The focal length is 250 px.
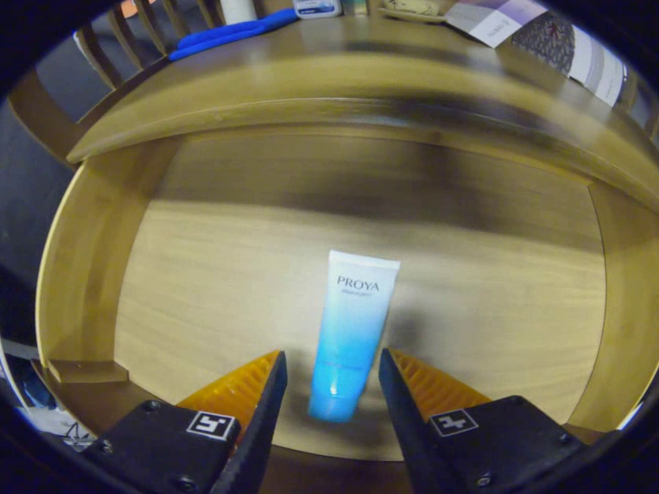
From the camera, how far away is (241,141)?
242 millimetres

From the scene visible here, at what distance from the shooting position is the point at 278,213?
8.05 inches

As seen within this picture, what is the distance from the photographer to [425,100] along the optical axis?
7.8 centimetres

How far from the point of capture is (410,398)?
0.282 feet

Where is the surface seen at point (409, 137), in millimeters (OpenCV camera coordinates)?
(75, -120, 212)

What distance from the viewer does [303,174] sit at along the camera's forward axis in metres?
0.216

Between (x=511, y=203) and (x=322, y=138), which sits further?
(x=322, y=138)

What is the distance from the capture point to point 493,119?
0.072 metres

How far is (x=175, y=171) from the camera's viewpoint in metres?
0.240

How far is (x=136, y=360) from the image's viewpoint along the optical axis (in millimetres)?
167

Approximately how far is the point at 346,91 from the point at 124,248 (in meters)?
0.264

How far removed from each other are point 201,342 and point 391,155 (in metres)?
0.245

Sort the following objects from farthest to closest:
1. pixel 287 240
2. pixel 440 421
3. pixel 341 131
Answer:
pixel 341 131, pixel 287 240, pixel 440 421

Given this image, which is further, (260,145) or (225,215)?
(260,145)

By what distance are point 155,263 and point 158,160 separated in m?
0.139

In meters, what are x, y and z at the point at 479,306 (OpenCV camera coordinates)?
(0.109, 0.049, 0.157)

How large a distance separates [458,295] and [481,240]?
0.055m

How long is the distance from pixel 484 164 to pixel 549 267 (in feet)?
0.418

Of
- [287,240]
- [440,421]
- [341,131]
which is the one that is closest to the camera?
[440,421]

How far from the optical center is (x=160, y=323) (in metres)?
0.179

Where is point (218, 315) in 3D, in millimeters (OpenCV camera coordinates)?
(-87, 61, 179)

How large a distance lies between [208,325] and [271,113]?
0.574 ft
